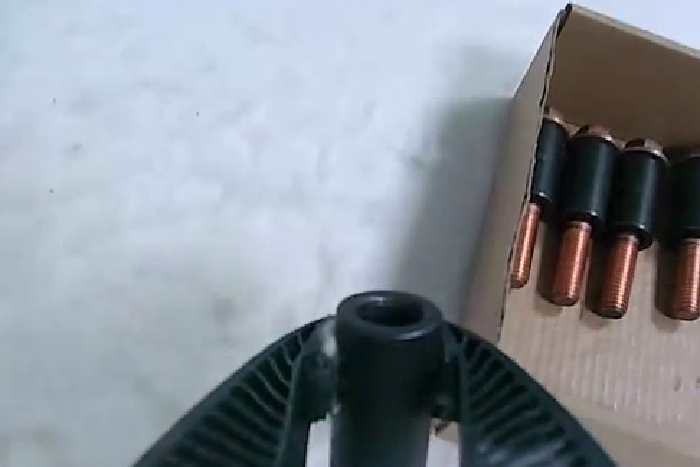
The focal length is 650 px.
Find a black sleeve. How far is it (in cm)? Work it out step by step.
Position in the image: (385, 398)
Opposite edges: (336, 397), (433, 400)
Apparent span = sqrt((433 - 336)**2 + (400 - 397)**2) = 97 px
Physical span ~ 1.9 cm
Distance from the camera = focal length * physical span / apparent span = 650 * 1.9 / 97 = 12.7 cm
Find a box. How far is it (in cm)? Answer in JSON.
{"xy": [692, 398], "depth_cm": 21.9}
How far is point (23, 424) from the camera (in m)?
0.17
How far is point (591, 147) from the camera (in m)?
0.25
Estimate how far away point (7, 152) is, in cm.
20.6
